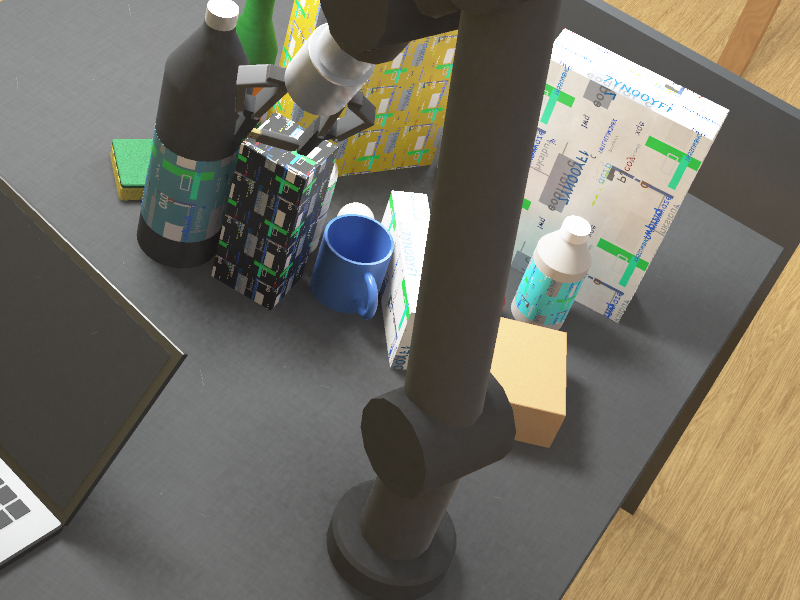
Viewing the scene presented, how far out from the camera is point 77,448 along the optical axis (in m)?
1.356

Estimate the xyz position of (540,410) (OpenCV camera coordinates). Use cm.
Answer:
(14.1, 11.1, 153.5)

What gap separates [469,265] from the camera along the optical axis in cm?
116.6

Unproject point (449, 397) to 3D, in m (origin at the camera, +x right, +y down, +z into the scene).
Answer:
(0.040, 0.079, 1.245)

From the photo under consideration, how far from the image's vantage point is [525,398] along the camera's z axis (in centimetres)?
153.9

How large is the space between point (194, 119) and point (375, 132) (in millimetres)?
324

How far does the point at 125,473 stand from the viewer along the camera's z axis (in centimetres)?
142.8

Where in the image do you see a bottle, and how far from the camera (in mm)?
(554, 275), 1623 mm

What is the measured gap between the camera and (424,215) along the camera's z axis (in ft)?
5.376

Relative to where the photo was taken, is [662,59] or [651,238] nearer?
[651,238]

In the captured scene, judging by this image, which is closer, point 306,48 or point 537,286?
point 306,48

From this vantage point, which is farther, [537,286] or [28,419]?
[537,286]

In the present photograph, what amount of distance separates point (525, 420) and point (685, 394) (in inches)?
8.96

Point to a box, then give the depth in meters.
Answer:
(612, 164), 1.601 meters

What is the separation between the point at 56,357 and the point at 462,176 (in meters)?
0.453

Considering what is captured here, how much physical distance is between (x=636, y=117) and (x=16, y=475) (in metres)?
0.702

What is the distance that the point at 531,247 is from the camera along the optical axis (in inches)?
67.58

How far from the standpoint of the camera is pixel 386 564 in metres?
1.388

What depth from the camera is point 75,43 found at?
1827mm
